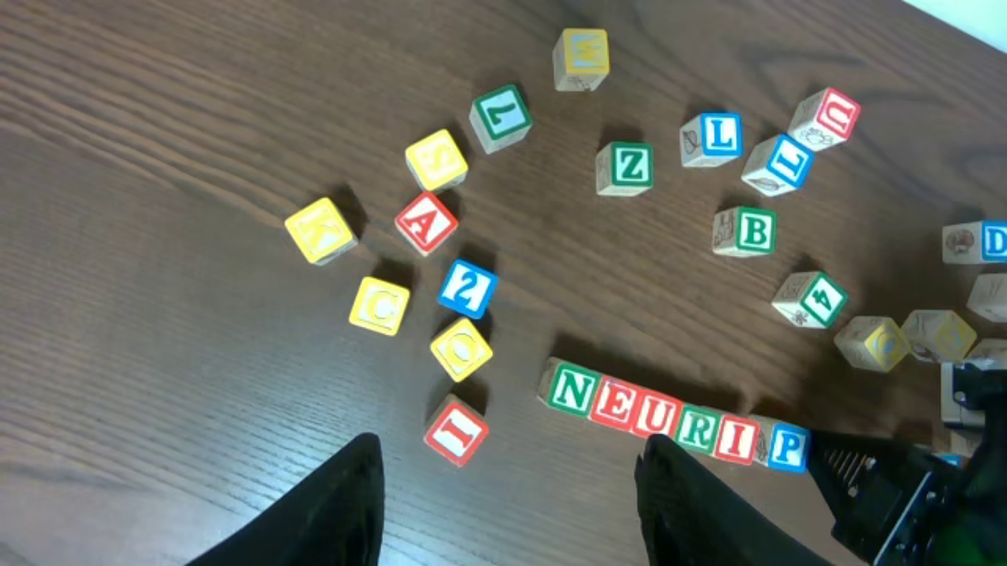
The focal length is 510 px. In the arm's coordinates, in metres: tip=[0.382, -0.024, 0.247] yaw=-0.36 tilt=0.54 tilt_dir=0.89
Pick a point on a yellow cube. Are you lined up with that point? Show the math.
Yellow cube: pixel (460, 348)
Spot straight below the gripper: (437, 358)
Error right in the picture: about 0.014 m
Error up in the picture: about 0.006 m
Picture right, in the arm's axes = (cos(yaw), sin(yaw)) = (cos(-0.36), sin(-0.36)) = (0.936, -0.352)
Picture up, in the arm's axes = (-sin(yaw), cos(yaw)) = (0.352, 0.936)
Move = error right * picture right + error up * picture up = 0.014 * (0.936, -0.352) + 0.006 * (0.352, 0.936) = (0.015, 0.001) m
New position = tip + move = (0.382, -0.024) + (0.015, 0.001) = (0.397, -0.023) m
Length of the move = sqrt(0.015^2 + 0.001^2) = 0.015 m
Lined up (within 0.02 m)? 0.015 < 0.02, so yes
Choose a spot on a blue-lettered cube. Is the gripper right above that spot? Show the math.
Blue-lettered cube: pixel (711, 139)
Spot straight below the gripper: (437, 358)
Error right in the picture: about 0.185 m
Error up in the picture: about 0.149 m
Picture right, in the arm's axes = (cos(yaw), sin(yaw)) = (cos(-0.36), sin(-0.36)) = (0.936, -0.352)
Picture up, in the arm's axes = (-sin(yaw), cos(yaw)) = (0.352, 0.936)
Move = error right * picture right + error up * picture up = 0.185 * (0.936, -0.352) + 0.149 * (0.352, 0.936) = (0.226, 0.074) m
New position = tip + move = (0.382, -0.024) + (0.226, 0.074) = (0.608, 0.050) m
Length of the move = sqrt(0.226^2 + 0.074^2) = 0.238 m
Lined up (within 0.02 m)? 0.238 >= 0.02, so no
